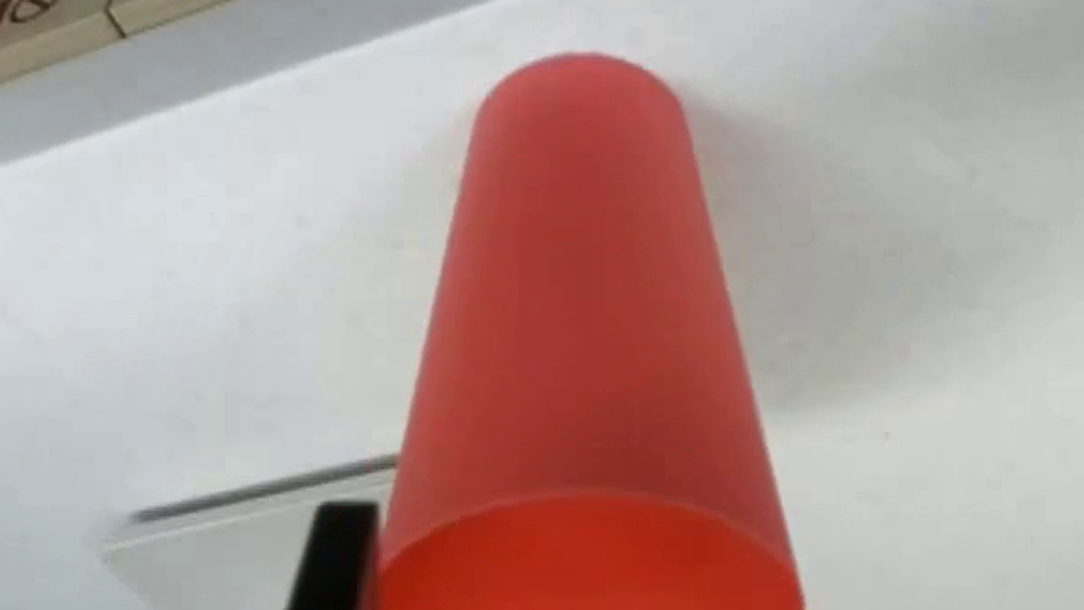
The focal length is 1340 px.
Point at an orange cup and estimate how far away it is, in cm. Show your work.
Location: (590, 579)
Edges: (408, 432), (742, 356)
Size in the image = √((742 − 408)² + (432 − 356)²) = 343 px
Actual size ≈ 6.8 cm
Distance = focal length × actual size / size in the image = 1340 × 6.8 / 343 = 26.6 cm
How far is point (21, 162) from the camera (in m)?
0.381
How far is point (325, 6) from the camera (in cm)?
36.5
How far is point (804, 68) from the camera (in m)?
0.345
